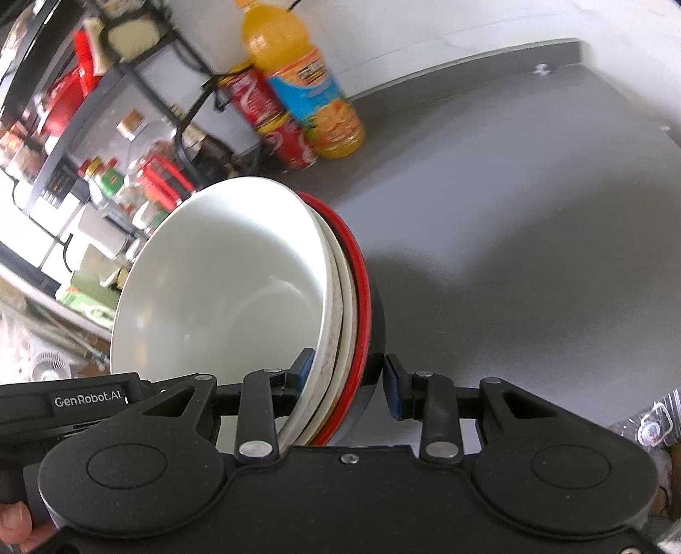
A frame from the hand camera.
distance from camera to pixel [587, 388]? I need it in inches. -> 7
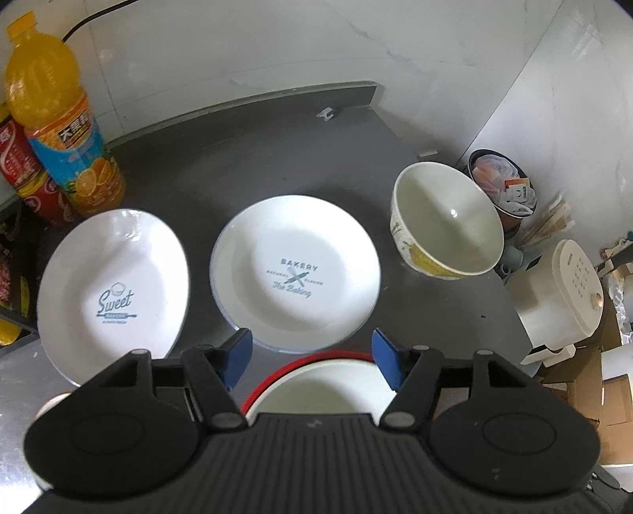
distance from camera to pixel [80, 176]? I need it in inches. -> 9
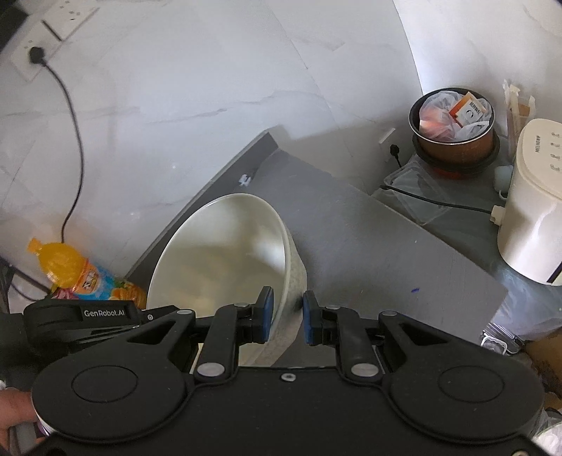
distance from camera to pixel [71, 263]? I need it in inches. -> 13
